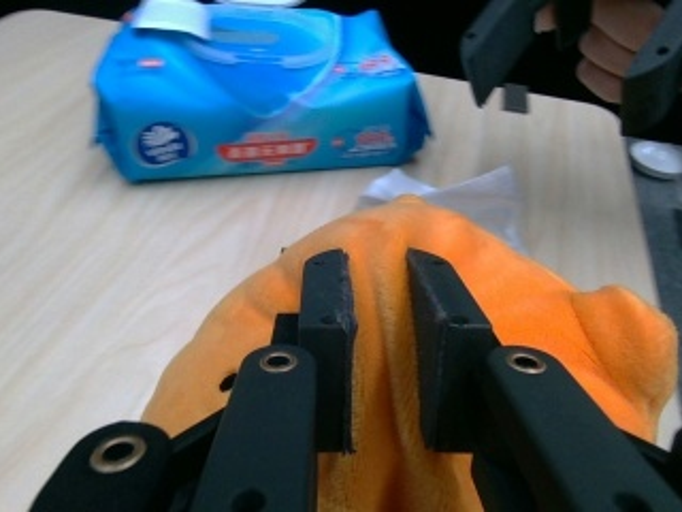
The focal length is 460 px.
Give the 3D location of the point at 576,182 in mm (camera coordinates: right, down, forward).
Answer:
(162, -51, 321)

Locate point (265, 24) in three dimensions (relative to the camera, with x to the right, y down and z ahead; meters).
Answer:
(-0.050, -0.152, 0.303)

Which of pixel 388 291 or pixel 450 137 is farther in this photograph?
pixel 450 137

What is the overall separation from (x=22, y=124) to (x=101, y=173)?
95 millimetres

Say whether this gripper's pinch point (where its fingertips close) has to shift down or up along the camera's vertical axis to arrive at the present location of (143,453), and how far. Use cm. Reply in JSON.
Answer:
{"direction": "down", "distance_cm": 1.7}

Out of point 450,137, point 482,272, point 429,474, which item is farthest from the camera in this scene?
point 450,137

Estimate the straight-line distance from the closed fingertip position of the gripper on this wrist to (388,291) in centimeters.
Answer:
0.8

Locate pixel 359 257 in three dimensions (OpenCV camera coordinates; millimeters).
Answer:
(5, 0, 120)

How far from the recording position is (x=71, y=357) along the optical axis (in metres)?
0.211

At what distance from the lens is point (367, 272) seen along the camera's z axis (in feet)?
0.372

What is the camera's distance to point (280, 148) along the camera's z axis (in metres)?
0.287

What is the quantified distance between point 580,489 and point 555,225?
0.269 m

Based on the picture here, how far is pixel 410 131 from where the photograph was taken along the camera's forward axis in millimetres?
305

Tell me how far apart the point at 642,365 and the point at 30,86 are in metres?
0.454

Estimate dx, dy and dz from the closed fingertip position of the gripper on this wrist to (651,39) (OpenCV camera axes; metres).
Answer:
(0.083, -0.070, 0.021)

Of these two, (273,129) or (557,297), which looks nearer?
(557,297)

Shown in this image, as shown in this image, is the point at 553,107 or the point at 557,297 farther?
the point at 553,107

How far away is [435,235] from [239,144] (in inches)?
7.15

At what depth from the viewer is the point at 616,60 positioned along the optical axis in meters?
0.211

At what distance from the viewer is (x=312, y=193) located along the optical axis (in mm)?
298

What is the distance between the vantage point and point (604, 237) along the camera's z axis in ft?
0.935

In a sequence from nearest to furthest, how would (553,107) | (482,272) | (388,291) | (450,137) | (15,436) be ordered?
1. (388,291)
2. (482,272)
3. (15,436)
4. (450,137)
5. (553,107)

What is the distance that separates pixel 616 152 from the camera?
0.350 m

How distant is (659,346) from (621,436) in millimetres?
47

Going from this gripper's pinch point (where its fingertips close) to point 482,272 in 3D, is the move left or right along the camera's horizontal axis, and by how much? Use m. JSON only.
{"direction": "right", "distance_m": 0.031}

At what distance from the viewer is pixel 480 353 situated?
7.8 cm

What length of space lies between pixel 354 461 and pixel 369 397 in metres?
0.012
